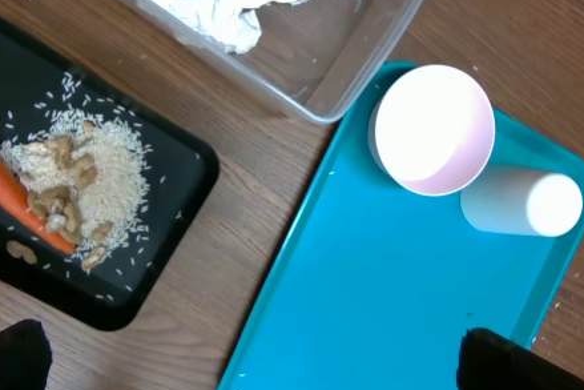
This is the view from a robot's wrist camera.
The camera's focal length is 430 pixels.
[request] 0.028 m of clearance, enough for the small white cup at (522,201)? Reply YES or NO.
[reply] NO
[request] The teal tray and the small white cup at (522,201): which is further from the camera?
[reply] the teal tray
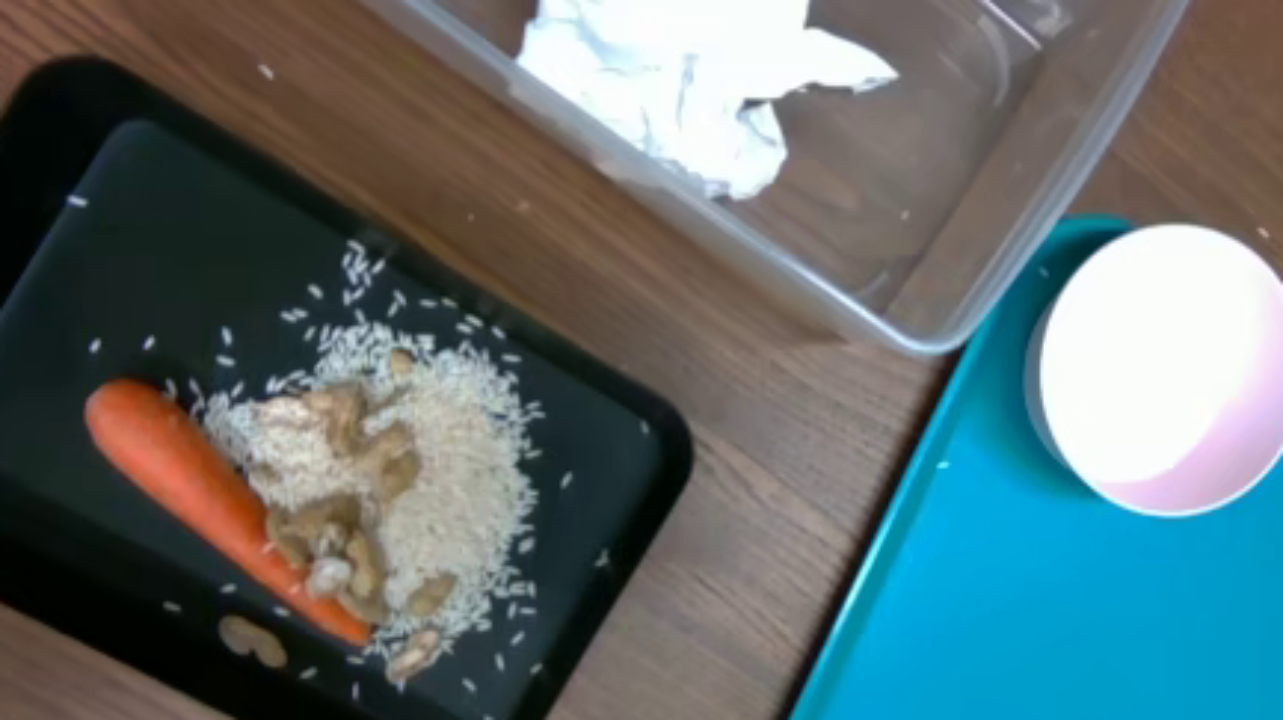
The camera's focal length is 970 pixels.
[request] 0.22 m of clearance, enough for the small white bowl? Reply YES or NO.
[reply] YES
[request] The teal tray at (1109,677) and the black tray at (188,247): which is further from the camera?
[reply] the teal tray
